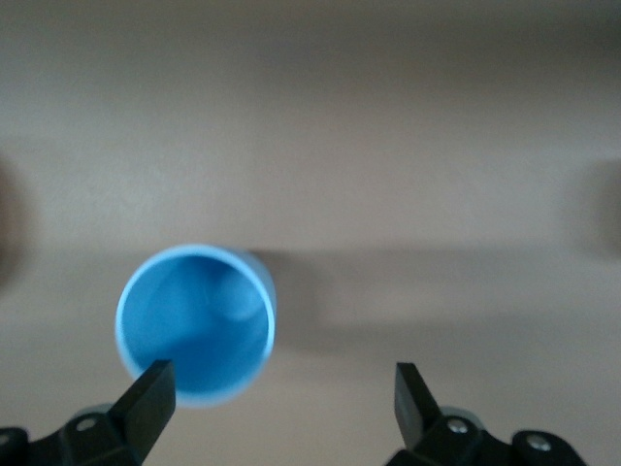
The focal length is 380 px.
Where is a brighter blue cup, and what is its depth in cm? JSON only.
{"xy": [197, 306], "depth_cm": 26.5}
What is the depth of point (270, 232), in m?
0.29
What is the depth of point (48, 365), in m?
0.29
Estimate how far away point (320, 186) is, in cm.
28.7
